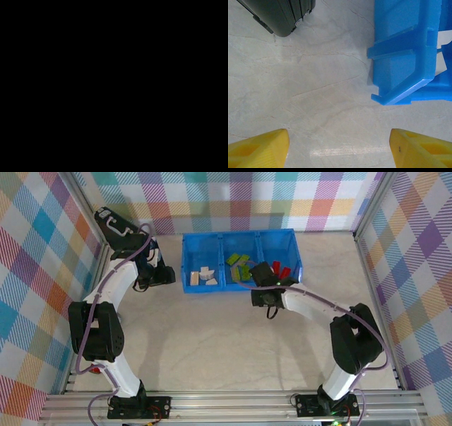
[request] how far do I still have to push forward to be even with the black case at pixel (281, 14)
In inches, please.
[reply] 2.2 inches
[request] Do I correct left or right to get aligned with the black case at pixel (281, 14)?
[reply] left
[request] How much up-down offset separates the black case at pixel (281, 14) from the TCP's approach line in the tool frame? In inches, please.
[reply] up 2.9 inches
